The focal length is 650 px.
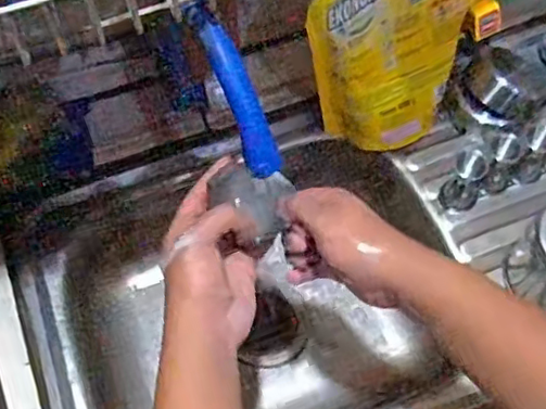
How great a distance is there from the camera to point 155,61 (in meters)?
0.77

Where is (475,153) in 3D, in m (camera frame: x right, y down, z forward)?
(0.211, -0.053, 0.687)

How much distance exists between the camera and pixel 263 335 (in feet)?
2.56

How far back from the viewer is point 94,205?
781 mm

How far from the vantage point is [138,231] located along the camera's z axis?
803 millimetres

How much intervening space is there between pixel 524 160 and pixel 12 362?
57.9 centimetres

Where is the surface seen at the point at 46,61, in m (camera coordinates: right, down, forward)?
(-0.256, -0.161, 0.729)

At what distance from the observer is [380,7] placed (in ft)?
2.13

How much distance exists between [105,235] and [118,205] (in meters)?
0.04

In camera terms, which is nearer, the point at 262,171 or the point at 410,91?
the point at 262,171

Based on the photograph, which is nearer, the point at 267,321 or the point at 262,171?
the point at 262,171

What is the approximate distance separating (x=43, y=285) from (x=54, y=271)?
0.062 ft

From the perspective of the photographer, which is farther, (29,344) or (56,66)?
(56,66)

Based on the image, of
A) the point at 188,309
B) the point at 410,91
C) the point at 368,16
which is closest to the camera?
the point at 188,309

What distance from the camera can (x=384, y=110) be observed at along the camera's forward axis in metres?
0.72

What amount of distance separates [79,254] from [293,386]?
11.73 inches

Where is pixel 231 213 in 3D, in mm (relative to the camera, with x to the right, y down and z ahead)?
(-32, 7, 500)

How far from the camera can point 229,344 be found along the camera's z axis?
46.9cm

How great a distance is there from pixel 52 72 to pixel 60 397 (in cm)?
35.6

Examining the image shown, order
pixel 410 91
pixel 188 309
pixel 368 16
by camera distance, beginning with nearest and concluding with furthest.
pixel 188 309, pixel 368 16, pixel 410 91

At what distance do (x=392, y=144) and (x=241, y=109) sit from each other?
0.34 metres

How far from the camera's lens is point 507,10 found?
0.92 metres

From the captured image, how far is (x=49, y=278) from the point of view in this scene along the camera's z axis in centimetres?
70.9
